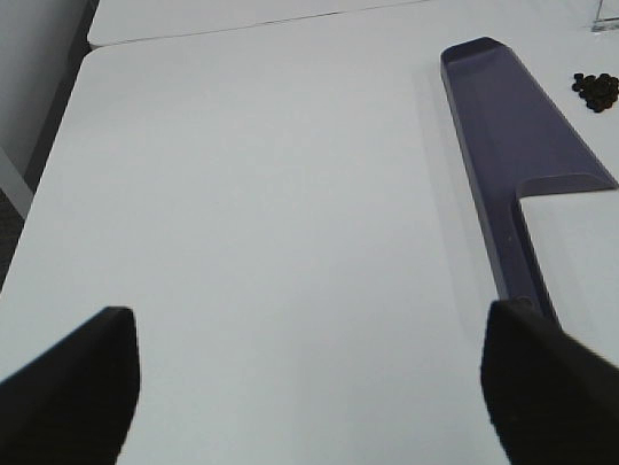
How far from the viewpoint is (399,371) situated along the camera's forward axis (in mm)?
380

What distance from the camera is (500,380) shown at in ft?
0.377

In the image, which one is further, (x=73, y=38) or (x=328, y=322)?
(x=73, y=38)

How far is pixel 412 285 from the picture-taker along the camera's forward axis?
0.421m

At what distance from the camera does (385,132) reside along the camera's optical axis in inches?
20.75

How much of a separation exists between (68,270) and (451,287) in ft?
0.998

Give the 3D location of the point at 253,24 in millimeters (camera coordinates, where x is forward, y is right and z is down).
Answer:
(673, -67, -251)

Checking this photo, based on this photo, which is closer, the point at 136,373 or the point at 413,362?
the point at 136,373

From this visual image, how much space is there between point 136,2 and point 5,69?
8.73 inches

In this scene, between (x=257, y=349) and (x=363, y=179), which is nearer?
(x=257, y=349)

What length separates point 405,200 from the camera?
1.547ft

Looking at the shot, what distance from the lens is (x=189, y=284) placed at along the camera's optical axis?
445 mm

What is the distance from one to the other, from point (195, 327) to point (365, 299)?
0.126 m

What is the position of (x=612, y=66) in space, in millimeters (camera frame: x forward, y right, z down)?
(554, 299, -164)

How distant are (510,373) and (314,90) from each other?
19.70 inches

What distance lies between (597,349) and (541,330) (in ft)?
1.026

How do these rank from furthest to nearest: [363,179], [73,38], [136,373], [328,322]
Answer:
[73,38] → [363,179] → [328,322] → [136,373]

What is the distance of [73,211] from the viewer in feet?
1.667

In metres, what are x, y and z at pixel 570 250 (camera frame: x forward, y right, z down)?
(0.425, 0.193, 0.013)

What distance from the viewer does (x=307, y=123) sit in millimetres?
547

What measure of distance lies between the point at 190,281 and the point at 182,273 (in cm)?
1.1

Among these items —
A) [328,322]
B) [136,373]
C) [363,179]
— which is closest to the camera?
[136,373]

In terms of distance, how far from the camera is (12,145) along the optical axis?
581mm
